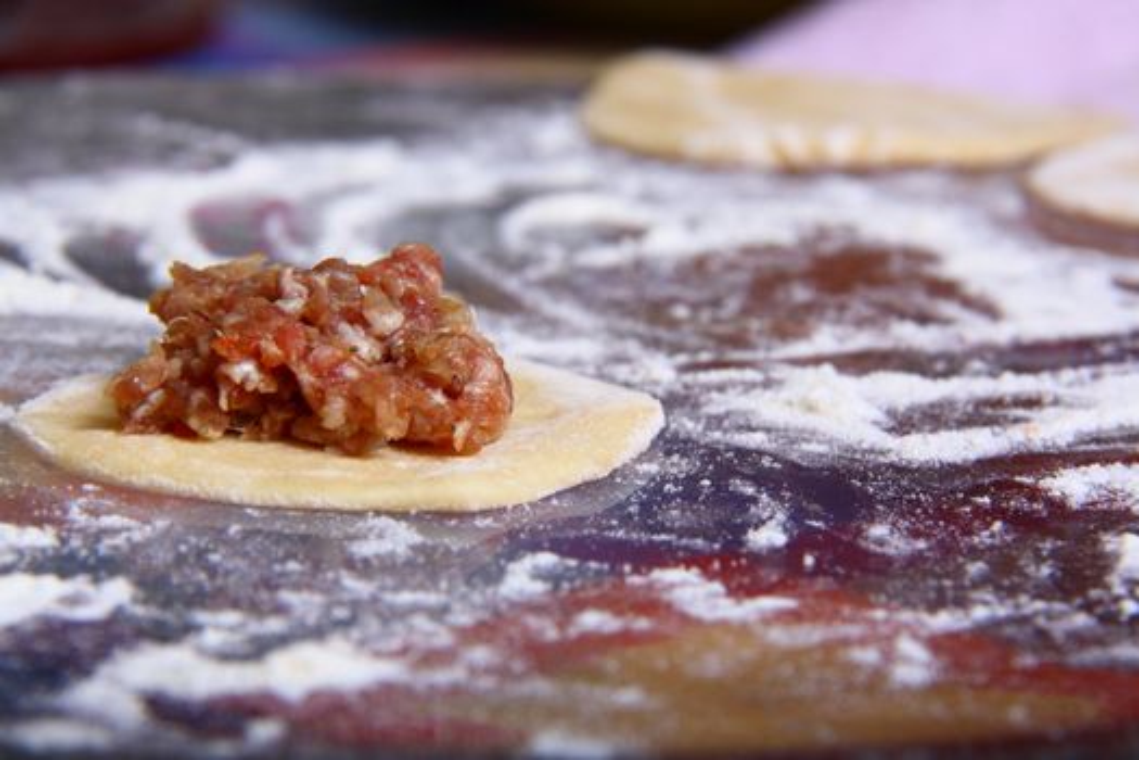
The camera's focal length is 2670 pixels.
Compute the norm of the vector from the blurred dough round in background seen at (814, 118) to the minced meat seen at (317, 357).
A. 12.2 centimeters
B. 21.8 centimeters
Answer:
B. 21.8 centimeters
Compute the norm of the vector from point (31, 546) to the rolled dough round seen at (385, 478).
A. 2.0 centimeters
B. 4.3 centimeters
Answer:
B. 4.3 centimeters
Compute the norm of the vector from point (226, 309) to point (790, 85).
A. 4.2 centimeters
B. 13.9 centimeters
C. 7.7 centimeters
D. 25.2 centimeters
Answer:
D. 25.2 centimeters
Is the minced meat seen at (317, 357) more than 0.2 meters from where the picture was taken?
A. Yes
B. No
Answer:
A. Yes
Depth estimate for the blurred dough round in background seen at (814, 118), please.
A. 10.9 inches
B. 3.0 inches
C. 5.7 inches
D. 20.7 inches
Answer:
D. 20.7 inches
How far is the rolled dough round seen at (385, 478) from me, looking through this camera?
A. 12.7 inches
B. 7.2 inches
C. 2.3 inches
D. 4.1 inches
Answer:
A. 12.7 inches
